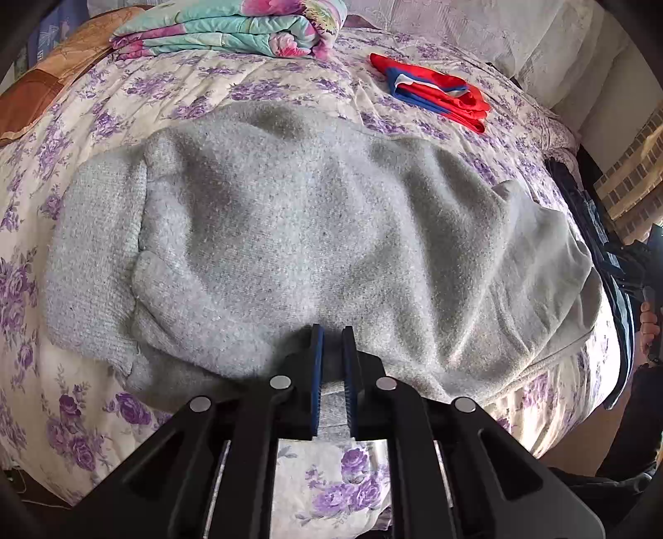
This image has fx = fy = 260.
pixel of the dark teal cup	Not found
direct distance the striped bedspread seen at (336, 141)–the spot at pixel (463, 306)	Striped bedspread not found
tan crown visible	No
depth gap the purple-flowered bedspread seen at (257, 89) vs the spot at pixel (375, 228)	8.7 cm
